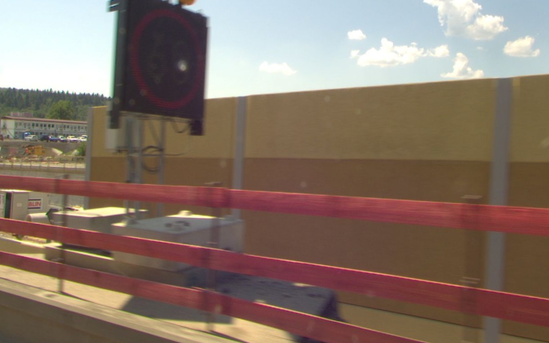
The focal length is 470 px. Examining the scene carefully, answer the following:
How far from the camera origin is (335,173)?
8.66 metres

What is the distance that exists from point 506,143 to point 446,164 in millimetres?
944

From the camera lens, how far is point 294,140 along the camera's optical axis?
917 cm

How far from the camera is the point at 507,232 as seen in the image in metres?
7.08

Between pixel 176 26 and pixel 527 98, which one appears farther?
pixel 527 98

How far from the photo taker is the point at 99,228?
19.9 ft

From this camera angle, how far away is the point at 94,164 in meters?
12.5

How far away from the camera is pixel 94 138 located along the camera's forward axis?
12.5 m

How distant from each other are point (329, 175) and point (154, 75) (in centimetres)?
416

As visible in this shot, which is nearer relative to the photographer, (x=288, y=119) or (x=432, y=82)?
(x=432, y=82)

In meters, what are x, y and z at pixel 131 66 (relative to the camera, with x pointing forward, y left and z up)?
(5.31, 1.60, 1.14)

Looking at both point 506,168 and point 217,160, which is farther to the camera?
point 217,160

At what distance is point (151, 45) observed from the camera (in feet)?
18.2

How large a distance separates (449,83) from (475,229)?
224 centimetres

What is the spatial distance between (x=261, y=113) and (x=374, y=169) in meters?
2.62

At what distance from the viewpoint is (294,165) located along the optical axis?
9.16 m

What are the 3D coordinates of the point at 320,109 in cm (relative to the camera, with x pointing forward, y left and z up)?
(880, -87, 112)

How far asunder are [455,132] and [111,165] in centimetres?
845

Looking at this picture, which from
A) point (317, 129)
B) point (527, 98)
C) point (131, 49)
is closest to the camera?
point (131, 49)

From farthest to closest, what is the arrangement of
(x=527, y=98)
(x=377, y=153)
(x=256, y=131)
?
(x=256, y=131) > (x=377, y=153) > (x=527, y=98)

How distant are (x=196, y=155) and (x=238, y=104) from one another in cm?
153

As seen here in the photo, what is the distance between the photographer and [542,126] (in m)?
6.81

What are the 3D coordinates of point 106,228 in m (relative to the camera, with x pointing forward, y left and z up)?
(6.18, 2.15, -0.69)
